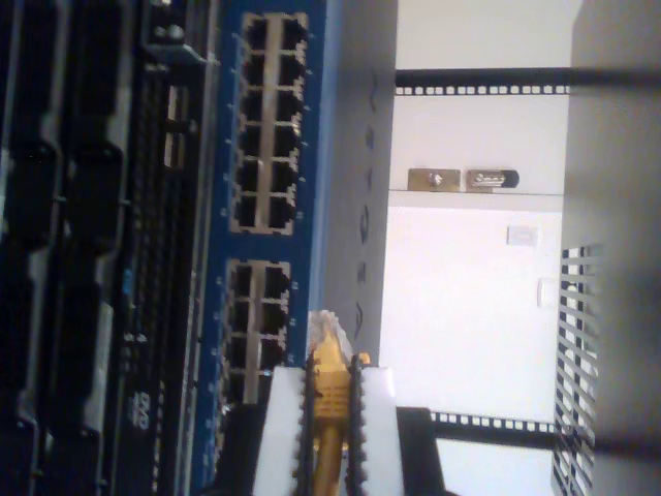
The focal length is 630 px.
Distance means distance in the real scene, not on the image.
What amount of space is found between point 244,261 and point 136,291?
4.3cm

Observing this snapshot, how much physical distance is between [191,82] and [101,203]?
6.0cm

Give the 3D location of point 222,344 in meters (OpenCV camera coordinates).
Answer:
(-0.046, 0.039, 0.251)

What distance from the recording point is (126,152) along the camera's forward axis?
251 mm

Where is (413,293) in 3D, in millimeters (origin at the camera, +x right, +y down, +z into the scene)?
(257, 164, 2140)

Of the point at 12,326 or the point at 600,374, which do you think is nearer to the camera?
the point at 12,326

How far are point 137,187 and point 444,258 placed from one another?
199.8 centimetres

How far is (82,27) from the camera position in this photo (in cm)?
25.4

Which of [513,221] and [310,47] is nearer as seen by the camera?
[310,47]

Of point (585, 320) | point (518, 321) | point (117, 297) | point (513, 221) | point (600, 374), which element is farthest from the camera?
point (513, 221)

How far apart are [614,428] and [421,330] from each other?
1.69m

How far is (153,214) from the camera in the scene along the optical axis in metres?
0.25

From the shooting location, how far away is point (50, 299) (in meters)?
0.25

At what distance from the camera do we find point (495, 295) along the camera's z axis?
208.4 centimetres

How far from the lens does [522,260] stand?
214.0 cm

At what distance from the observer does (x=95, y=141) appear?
25.2 centimetres

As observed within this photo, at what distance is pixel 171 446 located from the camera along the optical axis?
0.795 ft
